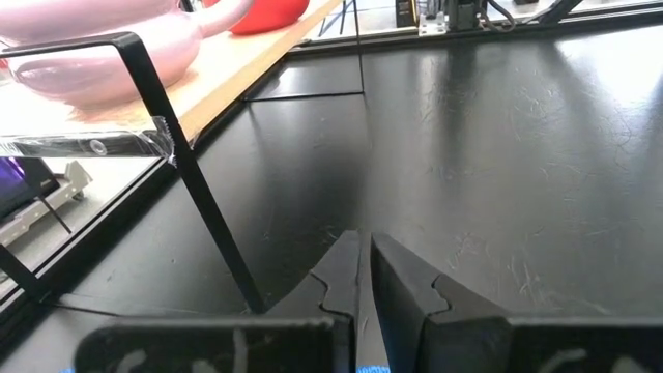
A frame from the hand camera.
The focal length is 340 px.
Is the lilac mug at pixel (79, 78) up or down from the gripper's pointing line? up
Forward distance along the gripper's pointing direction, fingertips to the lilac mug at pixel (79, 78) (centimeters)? 4.7 centimeters
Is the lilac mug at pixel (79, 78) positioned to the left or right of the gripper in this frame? left
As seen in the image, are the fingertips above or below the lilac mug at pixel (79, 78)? below
